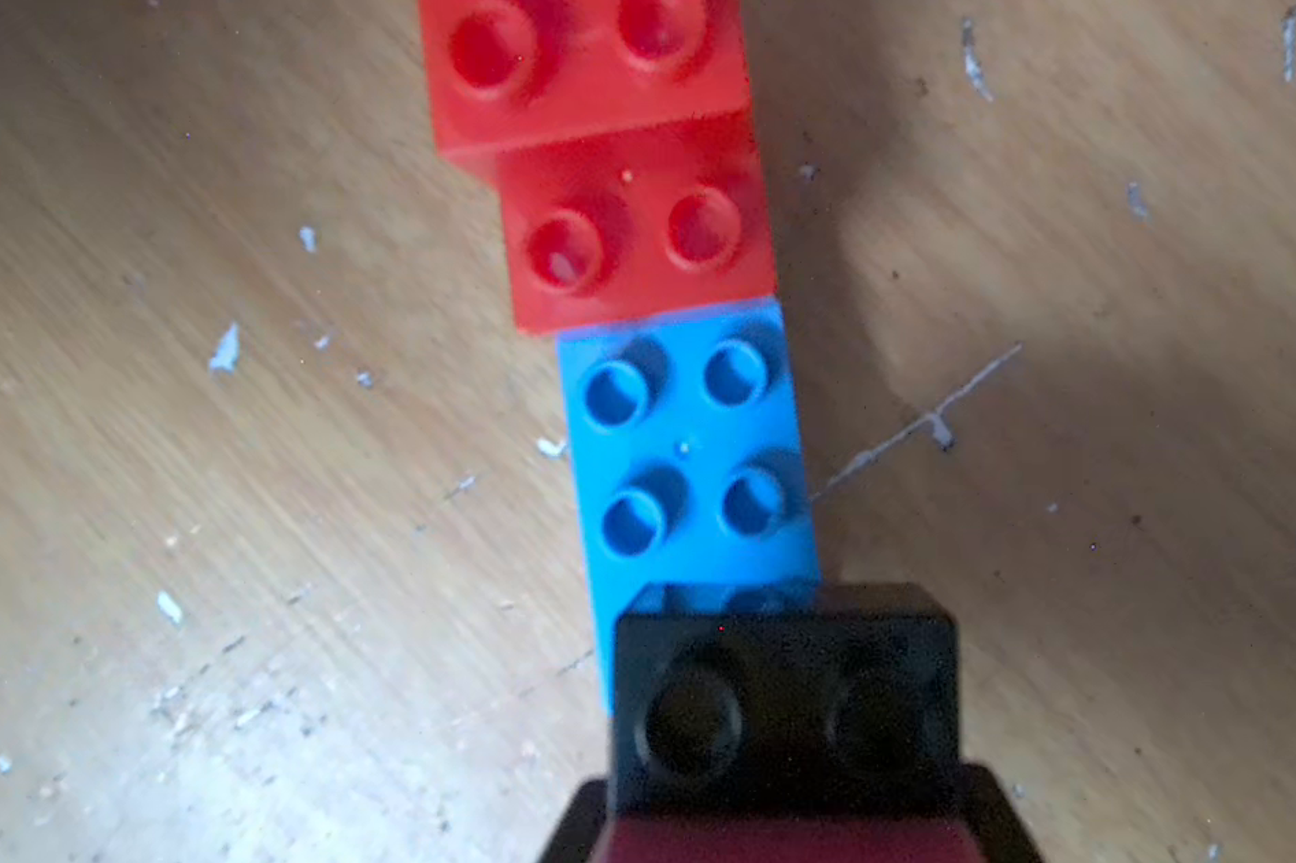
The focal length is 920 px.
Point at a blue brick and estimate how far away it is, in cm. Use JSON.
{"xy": [678, 389], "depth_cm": 11.7}
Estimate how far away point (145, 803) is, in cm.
14.4
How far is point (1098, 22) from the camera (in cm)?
14.9
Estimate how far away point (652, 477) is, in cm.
11.7
